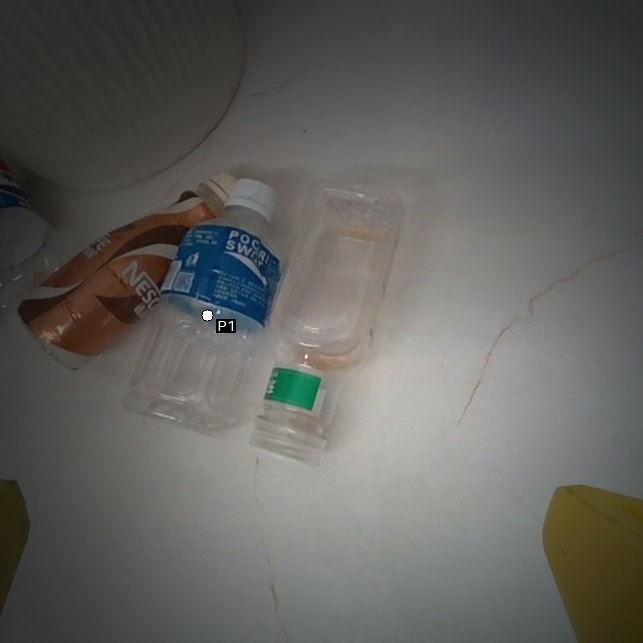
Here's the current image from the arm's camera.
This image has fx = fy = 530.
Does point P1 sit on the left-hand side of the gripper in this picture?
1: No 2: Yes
2: Yes
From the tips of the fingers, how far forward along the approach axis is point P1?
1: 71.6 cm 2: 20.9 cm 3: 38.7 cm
2: 20.9 cm
